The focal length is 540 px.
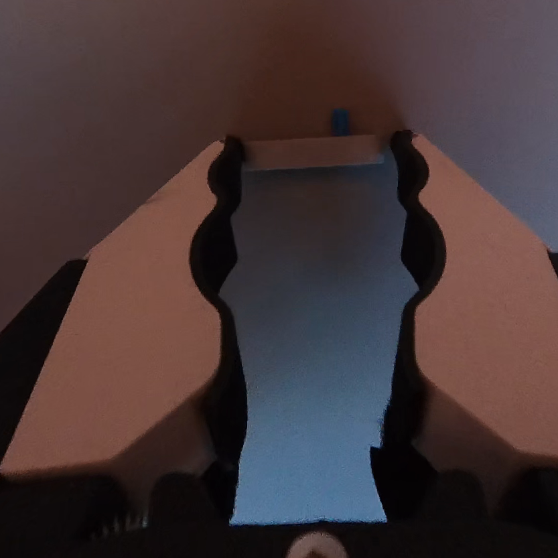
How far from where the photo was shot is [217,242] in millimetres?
105

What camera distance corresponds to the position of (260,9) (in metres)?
0.14

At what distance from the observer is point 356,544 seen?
0.06 metres

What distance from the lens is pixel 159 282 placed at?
0.09 m

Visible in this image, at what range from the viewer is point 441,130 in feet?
0.48

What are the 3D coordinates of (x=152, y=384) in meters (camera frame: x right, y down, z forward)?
(-0.016, 0.013, 0.077)

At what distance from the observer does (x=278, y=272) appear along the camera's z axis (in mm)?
159

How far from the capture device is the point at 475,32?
0.455ft

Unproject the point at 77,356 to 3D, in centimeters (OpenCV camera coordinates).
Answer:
(-2.8, 1.0, 8.1)

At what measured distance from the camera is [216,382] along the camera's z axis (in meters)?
0.08

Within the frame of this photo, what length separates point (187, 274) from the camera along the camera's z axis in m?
0.09
